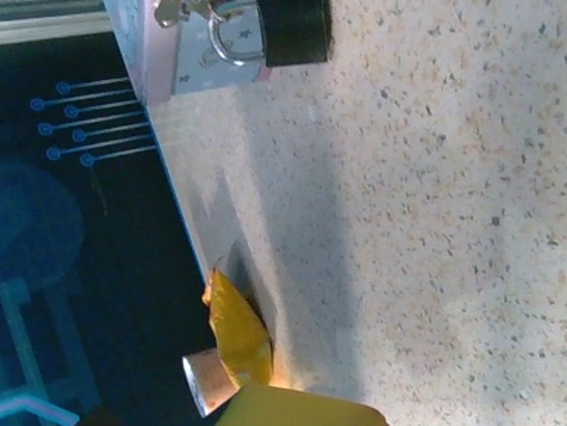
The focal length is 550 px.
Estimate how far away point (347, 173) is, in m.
0.266
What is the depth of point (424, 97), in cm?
19.6
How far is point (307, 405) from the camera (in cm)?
11.7
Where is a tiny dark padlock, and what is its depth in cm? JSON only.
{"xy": [296, 28], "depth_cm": 23.3}
